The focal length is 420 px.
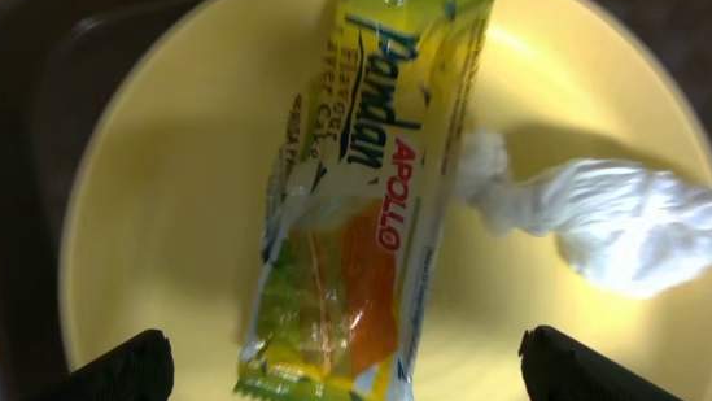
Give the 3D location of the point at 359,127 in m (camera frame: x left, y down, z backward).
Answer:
(-0.001, -0.021, -0.124)

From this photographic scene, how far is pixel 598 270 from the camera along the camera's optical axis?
0.415ft

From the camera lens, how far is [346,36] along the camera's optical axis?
0.124 metres

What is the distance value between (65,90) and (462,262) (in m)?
0.144

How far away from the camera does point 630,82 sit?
127 mm

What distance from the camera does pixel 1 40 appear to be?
13.5cm

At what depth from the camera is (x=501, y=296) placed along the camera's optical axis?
5.40 inches

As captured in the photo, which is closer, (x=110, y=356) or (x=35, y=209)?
(x=110, y=356)

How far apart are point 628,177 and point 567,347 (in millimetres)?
61

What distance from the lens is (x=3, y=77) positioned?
134 mm

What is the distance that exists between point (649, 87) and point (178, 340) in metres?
0.161

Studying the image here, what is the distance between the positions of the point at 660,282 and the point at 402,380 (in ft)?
0.258

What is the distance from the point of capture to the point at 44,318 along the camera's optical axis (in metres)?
0.130

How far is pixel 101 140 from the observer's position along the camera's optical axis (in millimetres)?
115

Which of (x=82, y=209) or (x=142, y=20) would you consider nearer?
(x=82, y=209)

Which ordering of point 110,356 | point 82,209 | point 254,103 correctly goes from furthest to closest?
point 254,103 → point 82,209 → point 110,356

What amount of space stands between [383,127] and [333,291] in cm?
5.0

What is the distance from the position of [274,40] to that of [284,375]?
0.102m

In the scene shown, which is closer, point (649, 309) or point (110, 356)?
point (110, 356)

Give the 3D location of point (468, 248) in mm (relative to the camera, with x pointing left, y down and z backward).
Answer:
(-37, 16, -138)

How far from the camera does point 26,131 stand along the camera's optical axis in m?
0.135

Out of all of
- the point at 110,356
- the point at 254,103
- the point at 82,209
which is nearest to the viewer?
the point at 110,356

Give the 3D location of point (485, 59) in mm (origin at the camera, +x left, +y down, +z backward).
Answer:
(-41, -44, -133)
